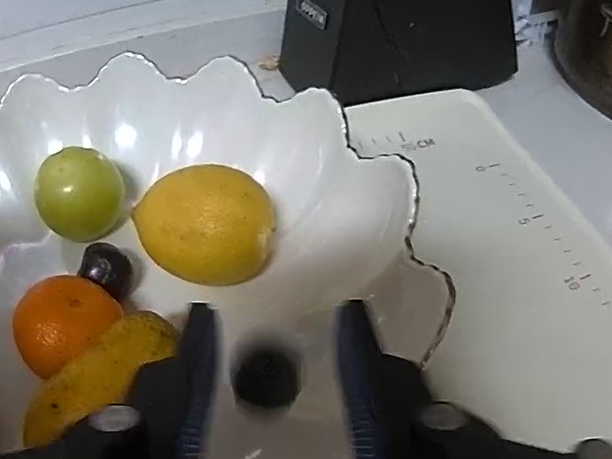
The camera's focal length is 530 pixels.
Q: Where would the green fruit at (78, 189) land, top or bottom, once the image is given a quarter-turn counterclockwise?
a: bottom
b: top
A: a
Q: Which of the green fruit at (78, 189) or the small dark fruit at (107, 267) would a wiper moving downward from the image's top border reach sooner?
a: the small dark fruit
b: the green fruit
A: b
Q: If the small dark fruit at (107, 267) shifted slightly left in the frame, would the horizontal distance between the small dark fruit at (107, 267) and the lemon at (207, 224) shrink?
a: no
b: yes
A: a
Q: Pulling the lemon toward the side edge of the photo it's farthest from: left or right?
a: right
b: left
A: a
